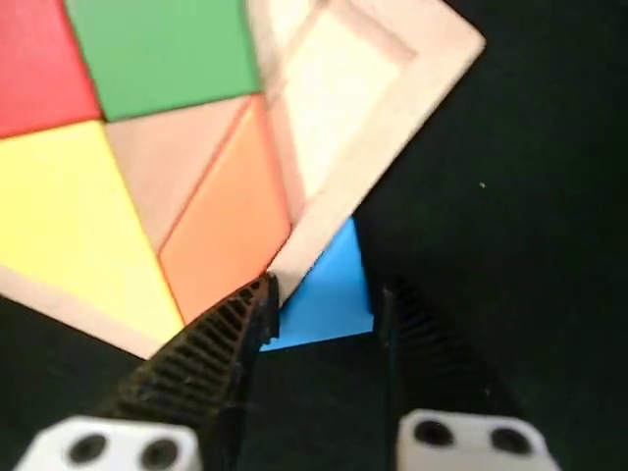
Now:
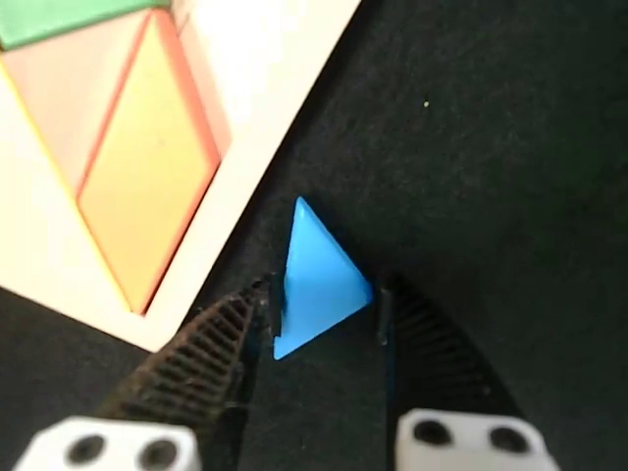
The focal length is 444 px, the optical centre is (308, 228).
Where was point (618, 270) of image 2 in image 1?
out of view
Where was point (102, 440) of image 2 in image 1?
on the gripper
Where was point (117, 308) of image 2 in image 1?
hidden
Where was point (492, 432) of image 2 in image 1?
on the gripper
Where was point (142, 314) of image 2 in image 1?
hidden
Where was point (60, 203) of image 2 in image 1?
[141, 254]
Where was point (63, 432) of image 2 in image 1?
on the gripper
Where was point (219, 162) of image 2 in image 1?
[292, 225]
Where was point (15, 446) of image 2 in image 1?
hidden
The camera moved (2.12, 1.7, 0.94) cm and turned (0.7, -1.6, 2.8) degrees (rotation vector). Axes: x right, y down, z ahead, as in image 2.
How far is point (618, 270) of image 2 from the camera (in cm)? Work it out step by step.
Same point in image 1: out of view, so can't triangulate
Estimated depth ≈ 12.9 cm
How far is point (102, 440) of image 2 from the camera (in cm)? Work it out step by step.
Same point in image 1: it moves with the camera, so can't triangulate
Estimated depth ≈ 7.4 cm
